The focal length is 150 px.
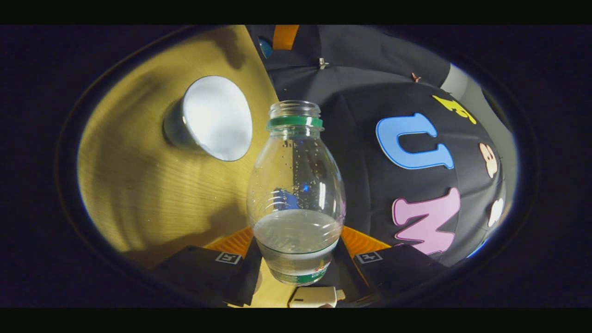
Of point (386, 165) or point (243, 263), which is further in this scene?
point (386, 165)

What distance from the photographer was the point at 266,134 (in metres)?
0.27

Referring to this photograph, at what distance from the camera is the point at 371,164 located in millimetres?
462

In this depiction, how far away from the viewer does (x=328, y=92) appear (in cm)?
43.2

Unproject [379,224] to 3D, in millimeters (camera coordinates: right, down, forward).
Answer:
(269, 198, 393)

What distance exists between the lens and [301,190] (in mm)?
74

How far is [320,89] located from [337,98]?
0.07 meters

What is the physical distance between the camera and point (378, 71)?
1.176ft

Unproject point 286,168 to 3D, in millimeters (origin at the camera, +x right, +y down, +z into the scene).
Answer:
(-5, -1, 76)

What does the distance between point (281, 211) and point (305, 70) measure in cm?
56.2

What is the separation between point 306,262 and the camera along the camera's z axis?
0.08 meters

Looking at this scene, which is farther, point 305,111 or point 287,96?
point 287,96

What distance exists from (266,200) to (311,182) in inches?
1.07

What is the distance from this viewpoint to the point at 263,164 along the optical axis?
79 millimetres

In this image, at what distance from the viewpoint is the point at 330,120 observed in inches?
18.55

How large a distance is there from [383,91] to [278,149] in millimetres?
544

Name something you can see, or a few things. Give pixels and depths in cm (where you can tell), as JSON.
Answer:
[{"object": "bottle", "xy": [296, 185], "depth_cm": 7.4}, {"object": "teacup", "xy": [212, 118]}]

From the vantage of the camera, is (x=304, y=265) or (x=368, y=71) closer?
(x=304, y=265)
